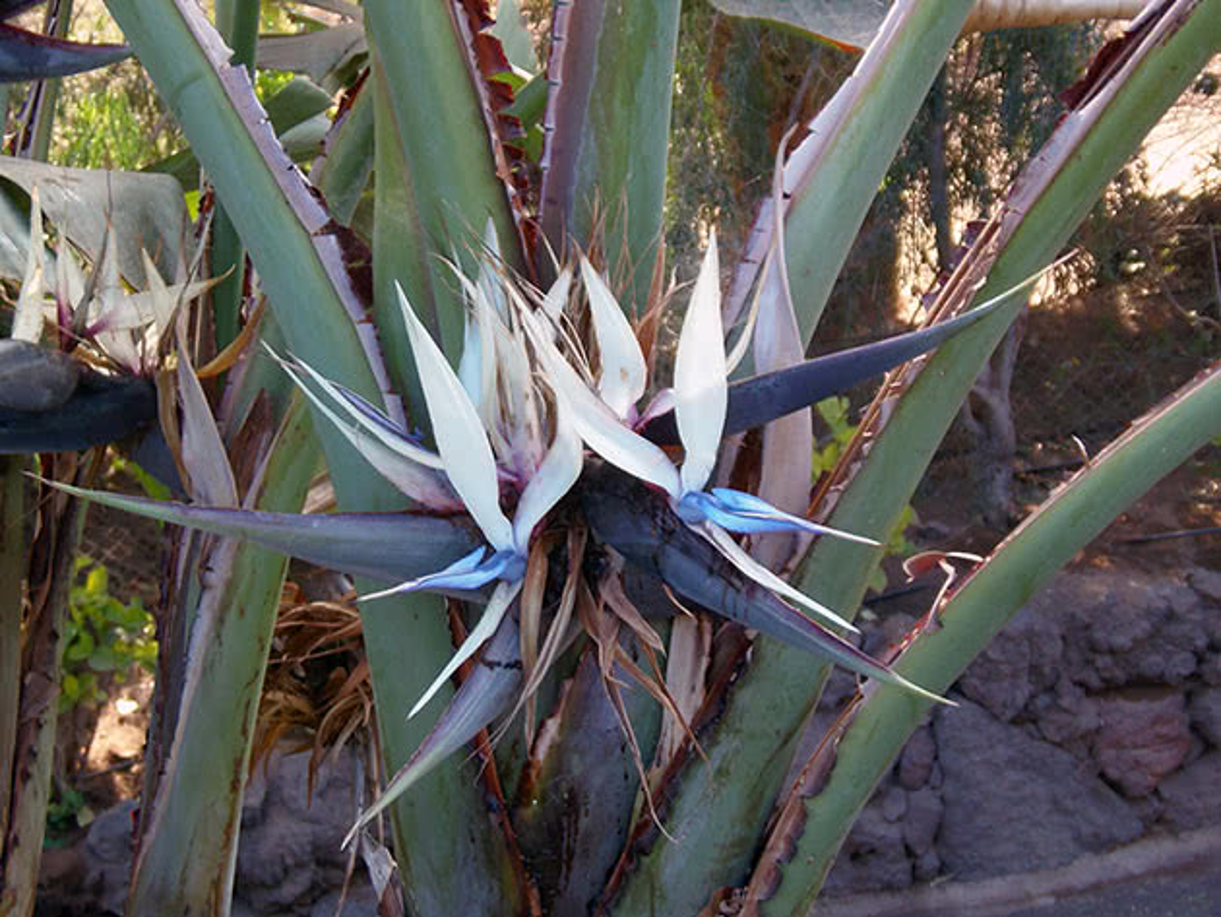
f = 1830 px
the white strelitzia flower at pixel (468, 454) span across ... 0.14 m
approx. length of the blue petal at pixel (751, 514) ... 0.14 m
